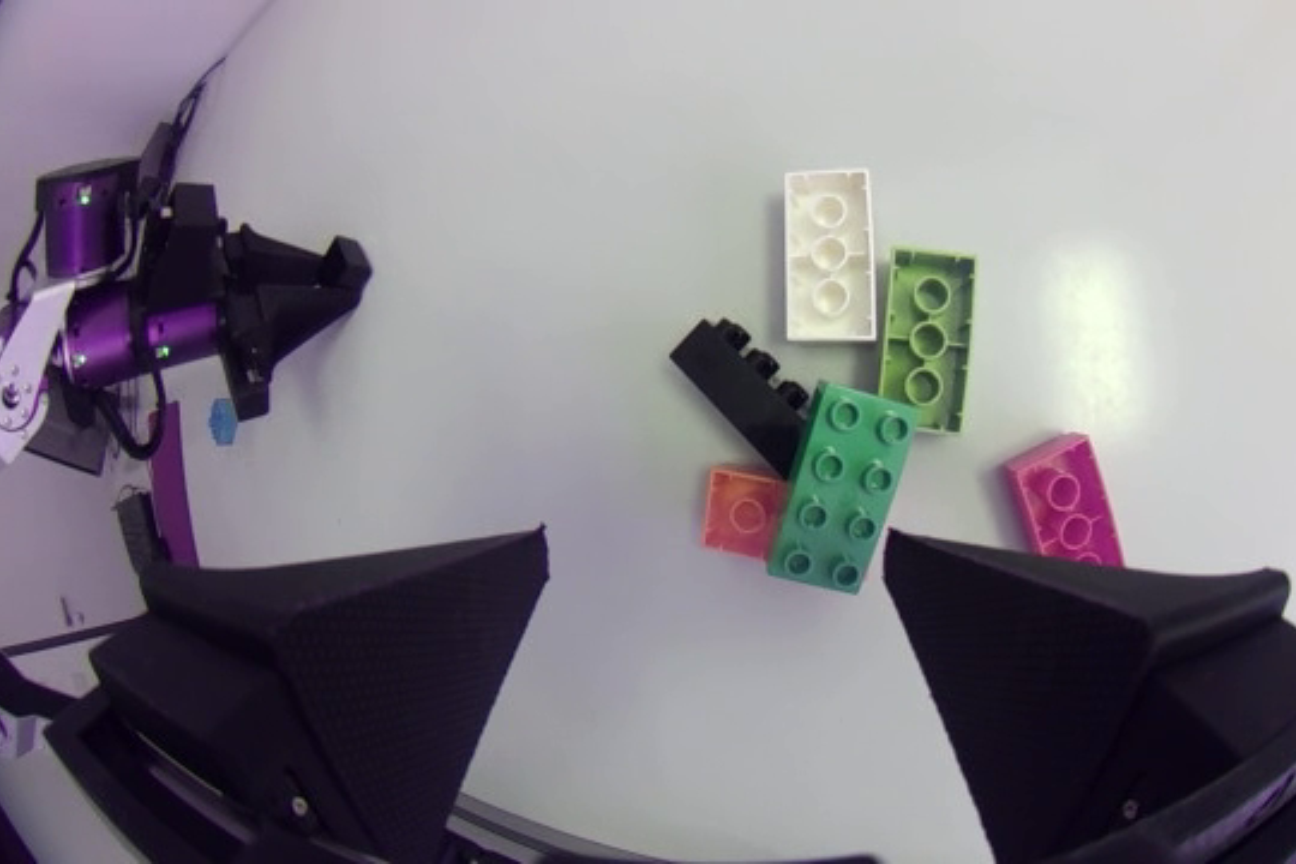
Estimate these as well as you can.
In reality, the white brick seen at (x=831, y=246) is 3.2 cm wide.
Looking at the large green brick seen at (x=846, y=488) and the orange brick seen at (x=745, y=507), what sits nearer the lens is the large green brick.
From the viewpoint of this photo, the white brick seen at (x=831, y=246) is 18.6 cm away.
